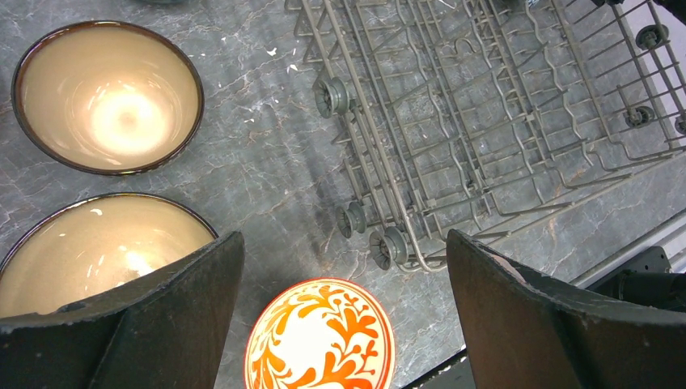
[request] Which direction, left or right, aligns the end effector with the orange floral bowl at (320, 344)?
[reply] Compared with the jaws, the orange floral bowl at (320, 344) is off to the left.
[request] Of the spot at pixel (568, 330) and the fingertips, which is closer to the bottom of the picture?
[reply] The spot at pixel (568, 330) is nearer the bottom of the picture than the fingertips.
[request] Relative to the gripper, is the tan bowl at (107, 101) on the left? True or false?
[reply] true
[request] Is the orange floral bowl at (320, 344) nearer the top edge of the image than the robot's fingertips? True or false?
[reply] False.
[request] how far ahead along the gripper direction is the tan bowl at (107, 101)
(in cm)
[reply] The fingertips would draw even with the tan bowl at (107, 101) after a forward move of 15.3 centimeters.
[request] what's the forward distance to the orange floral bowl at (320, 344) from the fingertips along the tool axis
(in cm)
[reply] The approach depth from the fingertips to the orange floral bowl at (320, 344) is about 1.1 centimeters.
